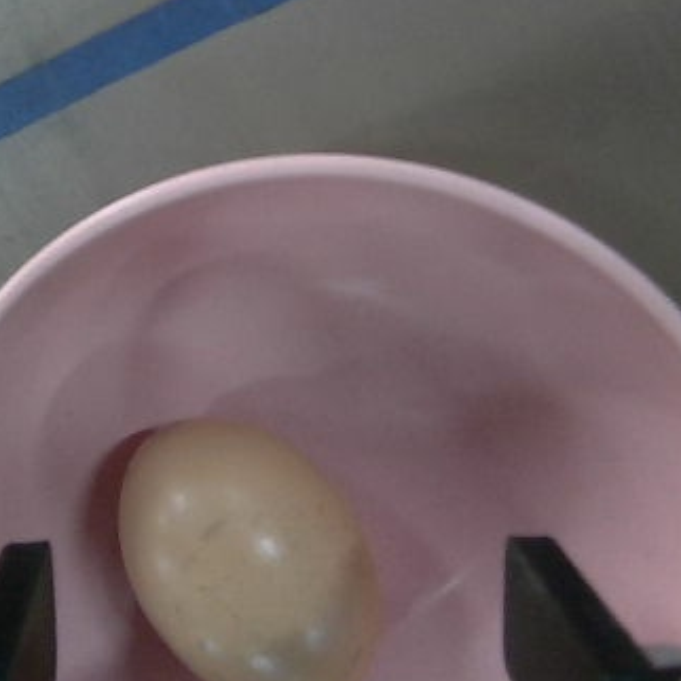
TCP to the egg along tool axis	1.0 centimeters
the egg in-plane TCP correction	0.4 centimeters to the left; 0.0 centimeters up
